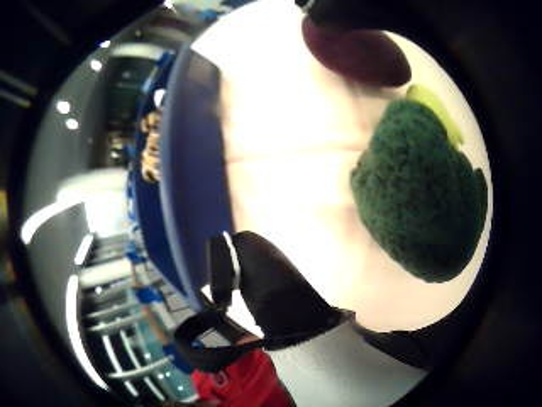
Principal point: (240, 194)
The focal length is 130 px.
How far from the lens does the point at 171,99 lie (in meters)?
0.105

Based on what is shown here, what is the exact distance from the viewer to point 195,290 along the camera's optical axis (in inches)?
4.23

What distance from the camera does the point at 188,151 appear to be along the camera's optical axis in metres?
0.127

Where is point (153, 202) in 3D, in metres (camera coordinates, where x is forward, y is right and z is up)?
(0.272, -0.205, -0.018)

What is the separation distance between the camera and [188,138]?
0.416 feet

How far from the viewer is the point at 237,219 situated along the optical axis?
7.15 inches

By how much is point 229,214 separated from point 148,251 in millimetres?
232

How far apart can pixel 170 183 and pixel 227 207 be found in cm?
8.6

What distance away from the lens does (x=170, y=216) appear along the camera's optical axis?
10.4 cm

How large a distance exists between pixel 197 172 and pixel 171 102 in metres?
0.079

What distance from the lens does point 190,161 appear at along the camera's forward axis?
12.8 centimetres

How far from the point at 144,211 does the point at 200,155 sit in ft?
0.734

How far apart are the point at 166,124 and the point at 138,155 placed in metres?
0.230

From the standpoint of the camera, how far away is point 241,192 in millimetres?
174

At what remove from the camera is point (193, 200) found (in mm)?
128

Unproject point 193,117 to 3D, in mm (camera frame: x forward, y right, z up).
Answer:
(134, -55, 90)

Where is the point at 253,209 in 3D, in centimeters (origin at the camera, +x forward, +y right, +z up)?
(16.6, 1.6, -1.8)
